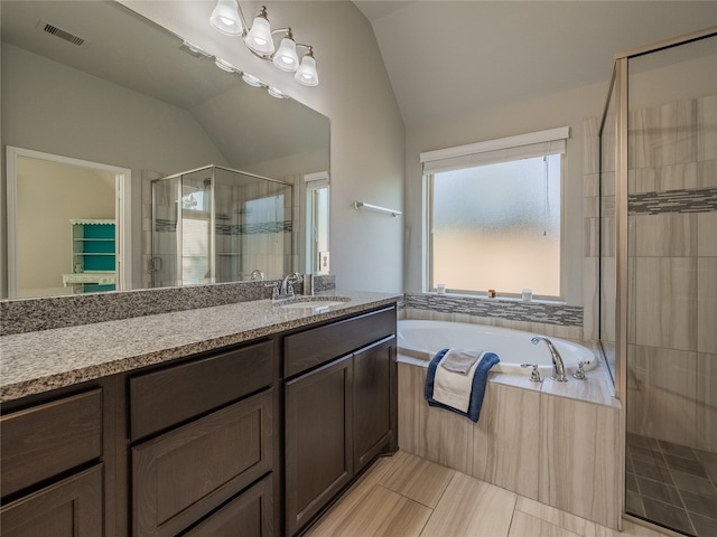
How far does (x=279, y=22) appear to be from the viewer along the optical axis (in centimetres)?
183

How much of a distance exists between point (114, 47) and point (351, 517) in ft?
6.83

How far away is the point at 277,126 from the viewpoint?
1904 millimetres

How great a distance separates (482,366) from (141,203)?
170 cm

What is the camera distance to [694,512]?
1454mm

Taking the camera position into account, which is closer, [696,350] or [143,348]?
[143,348]

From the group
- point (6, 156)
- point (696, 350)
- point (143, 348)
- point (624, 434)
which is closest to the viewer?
point (143, 348)

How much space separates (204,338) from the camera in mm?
907

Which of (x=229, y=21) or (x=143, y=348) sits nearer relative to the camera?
(x=143, y=348)

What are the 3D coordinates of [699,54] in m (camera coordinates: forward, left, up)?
(1.60, -1.62, 1.02)

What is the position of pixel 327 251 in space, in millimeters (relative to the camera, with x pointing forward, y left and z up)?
(2209, 202, 114)

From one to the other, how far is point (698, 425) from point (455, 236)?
1.90 m

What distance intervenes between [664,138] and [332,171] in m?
1.97

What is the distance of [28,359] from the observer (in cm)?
72

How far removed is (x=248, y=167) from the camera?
1731 mm

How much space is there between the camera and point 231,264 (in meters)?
1.65

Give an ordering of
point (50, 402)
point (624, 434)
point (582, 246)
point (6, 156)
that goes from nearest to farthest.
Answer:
point (50, 402), point (6, 156), point (624, 434), point (582, 246)

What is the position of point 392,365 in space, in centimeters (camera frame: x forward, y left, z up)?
(184, -19, -53)

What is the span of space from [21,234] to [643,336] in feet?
9.00

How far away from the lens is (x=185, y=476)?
2.89ft

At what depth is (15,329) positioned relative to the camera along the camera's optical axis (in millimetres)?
971

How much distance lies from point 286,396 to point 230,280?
2.34ft
